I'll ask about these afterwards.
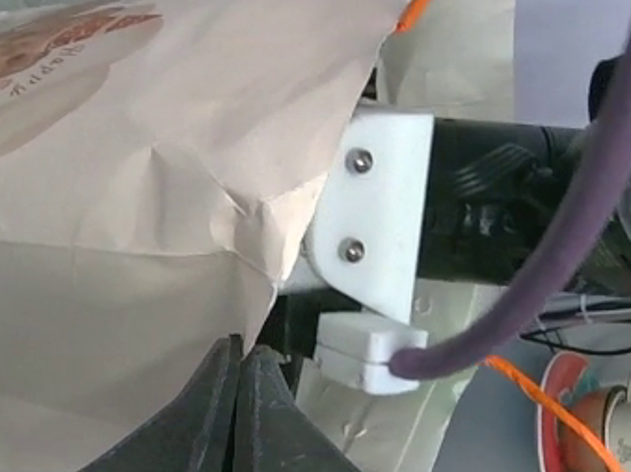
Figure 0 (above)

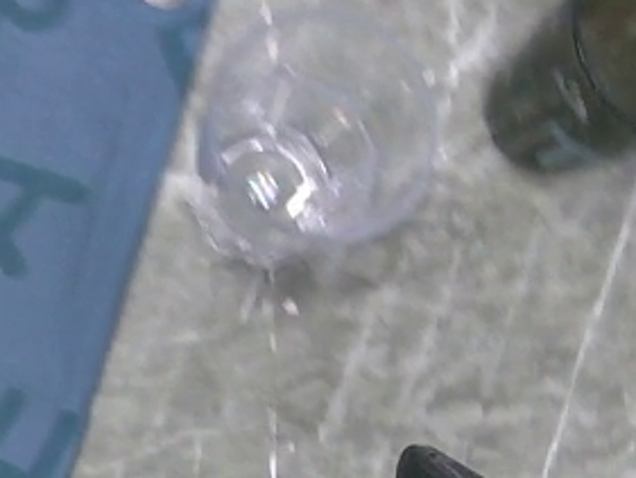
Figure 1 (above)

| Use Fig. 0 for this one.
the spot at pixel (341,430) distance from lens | 241 mm |
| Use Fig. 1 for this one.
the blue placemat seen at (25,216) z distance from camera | 363 mm |
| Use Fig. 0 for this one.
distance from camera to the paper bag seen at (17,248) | 155 mm |
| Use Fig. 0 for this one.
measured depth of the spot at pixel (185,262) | 147 mm |
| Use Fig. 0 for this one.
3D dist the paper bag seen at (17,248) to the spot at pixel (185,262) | 39 mm |
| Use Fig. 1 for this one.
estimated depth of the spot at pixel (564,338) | 436 mm |
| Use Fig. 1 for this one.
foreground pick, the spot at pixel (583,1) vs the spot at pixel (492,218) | the spot at pixel (583,1) |
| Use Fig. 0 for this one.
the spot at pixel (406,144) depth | 162 mm |
